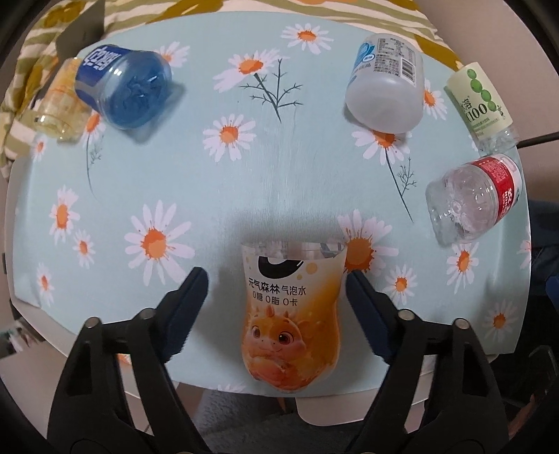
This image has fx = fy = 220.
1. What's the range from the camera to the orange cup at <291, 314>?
9.0 cm
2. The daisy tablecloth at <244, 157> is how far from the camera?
15.3 cm
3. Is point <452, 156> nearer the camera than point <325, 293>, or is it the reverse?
point <325, 293>
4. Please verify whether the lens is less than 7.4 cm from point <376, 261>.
no
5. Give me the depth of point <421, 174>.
16.1 cm
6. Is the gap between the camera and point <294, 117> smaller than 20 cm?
yes
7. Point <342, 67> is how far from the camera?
16.5 cm
